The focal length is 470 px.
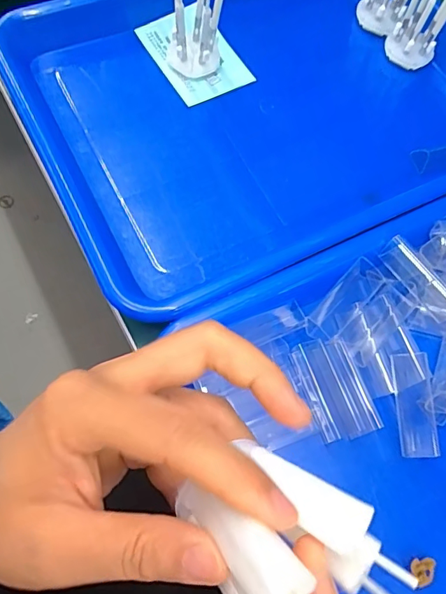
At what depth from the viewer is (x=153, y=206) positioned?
0.306 m

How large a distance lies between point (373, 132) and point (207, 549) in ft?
1.018

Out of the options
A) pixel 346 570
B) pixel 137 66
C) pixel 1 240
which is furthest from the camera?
pixel 1 240

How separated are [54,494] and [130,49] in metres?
0.328

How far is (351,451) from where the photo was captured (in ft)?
0.857

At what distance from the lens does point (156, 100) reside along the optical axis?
13.51 inches

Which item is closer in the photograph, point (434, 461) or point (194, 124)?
point (434, 461)

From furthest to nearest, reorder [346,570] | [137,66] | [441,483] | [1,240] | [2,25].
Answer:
1. [1,240]
2. [137,66]
3. [2,25]
4. [441,483]
5. [346,570]

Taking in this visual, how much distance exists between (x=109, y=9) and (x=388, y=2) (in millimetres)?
216

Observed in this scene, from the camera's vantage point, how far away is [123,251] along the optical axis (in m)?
0.289

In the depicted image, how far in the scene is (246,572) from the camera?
0.447ft

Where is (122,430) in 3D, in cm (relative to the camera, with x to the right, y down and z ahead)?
(-3.1, 4.1, 14.7)

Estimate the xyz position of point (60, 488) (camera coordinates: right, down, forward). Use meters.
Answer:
(-0.054, 0.064, 0.159)

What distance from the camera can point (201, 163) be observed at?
0.325 metres

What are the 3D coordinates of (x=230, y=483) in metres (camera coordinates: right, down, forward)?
(0.002, 0.055, 0.140)

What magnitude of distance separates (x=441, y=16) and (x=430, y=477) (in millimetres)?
322

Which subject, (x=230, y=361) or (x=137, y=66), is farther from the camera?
(x=137, y=66)

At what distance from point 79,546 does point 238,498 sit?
5.3 centimetres

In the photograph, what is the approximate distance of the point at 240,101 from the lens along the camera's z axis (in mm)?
348

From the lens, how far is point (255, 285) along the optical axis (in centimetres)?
26.5

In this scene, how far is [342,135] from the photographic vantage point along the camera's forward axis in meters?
0.350

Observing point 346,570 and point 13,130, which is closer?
point 346,570

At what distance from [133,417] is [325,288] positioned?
0.157m
